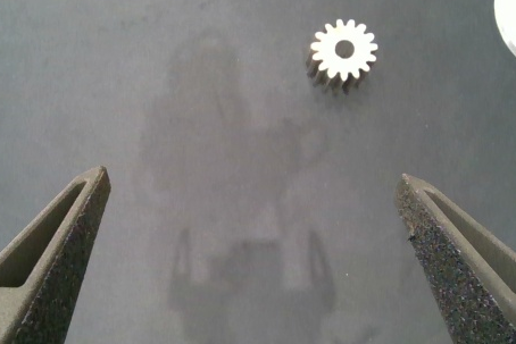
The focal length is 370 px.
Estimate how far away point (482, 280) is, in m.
0.082
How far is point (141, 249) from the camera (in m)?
0.315
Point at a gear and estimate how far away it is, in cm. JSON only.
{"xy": [341, 58], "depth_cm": 30.6}
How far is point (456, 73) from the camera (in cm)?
31.4
